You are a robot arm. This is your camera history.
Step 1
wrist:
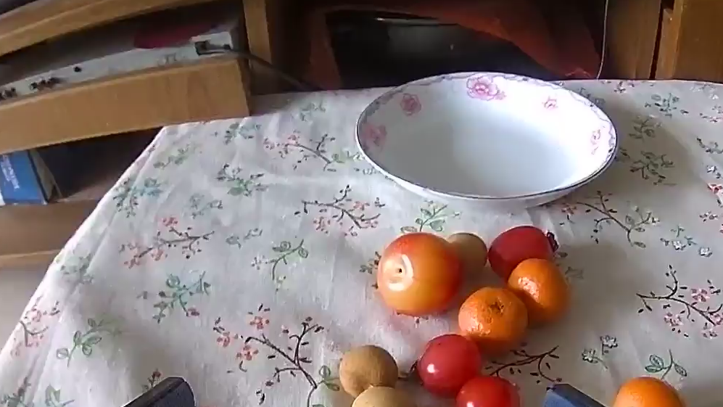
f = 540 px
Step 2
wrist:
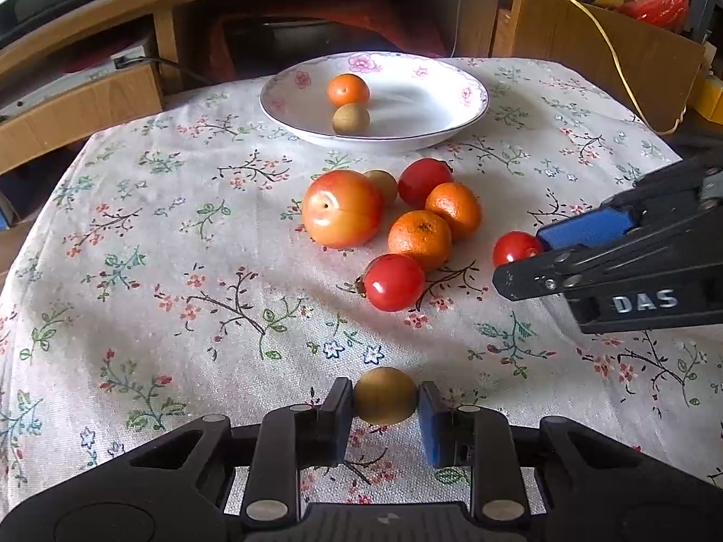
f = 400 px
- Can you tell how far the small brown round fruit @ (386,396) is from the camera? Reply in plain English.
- Close to 14.5 cm.
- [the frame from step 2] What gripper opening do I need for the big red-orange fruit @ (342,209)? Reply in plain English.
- Around 4.3 cm, I'd say.
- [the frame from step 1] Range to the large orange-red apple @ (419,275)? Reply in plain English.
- Its depth is about 26.4 cm.
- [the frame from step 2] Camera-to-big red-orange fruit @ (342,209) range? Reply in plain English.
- It's about 19.8 cm away.
